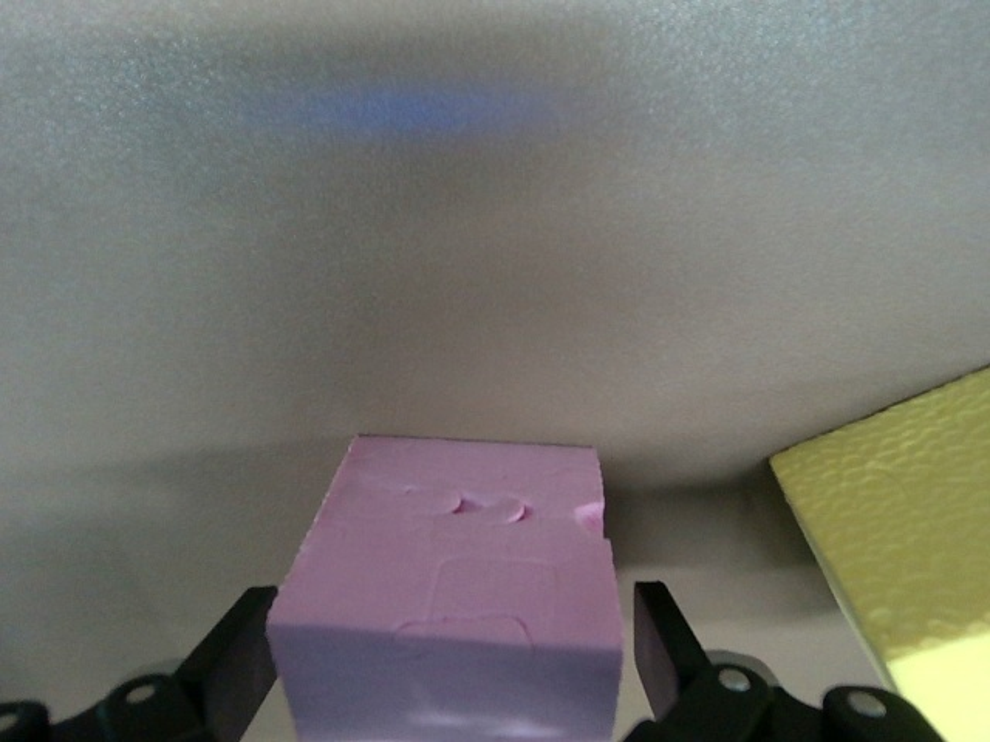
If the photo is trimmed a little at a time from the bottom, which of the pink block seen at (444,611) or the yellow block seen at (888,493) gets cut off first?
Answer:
The pink block
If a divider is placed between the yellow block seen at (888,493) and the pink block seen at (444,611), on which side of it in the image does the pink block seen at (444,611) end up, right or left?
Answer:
Left
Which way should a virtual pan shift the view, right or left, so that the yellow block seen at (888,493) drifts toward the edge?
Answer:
Left
